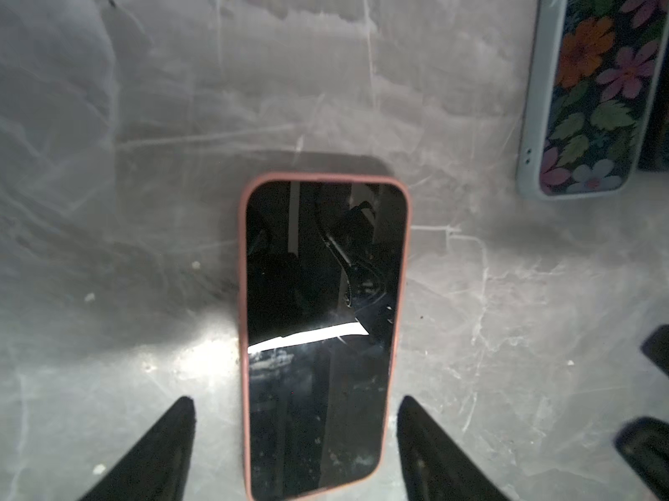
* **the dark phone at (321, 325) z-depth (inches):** 5.0
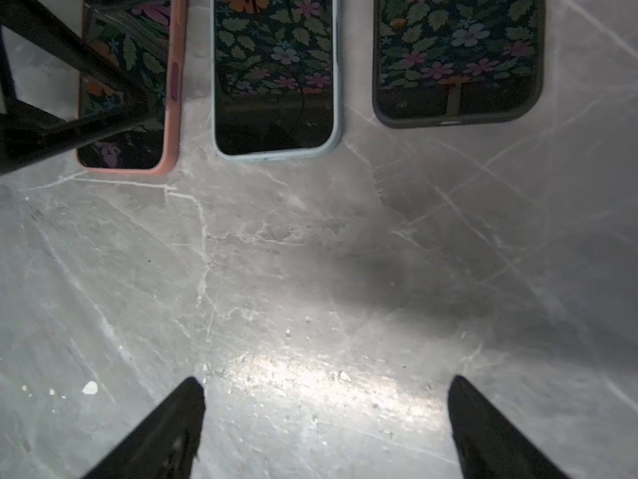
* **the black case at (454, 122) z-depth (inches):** 5.3
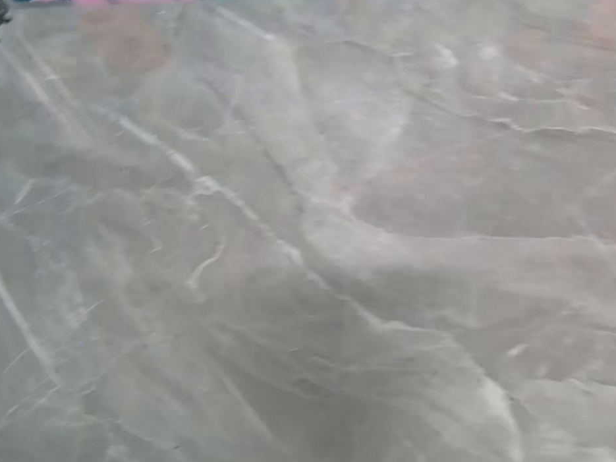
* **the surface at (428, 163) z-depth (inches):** 11.1
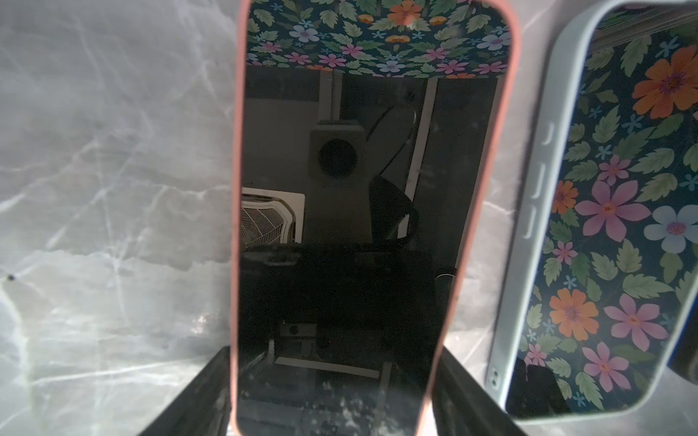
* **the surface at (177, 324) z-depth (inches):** 3.6
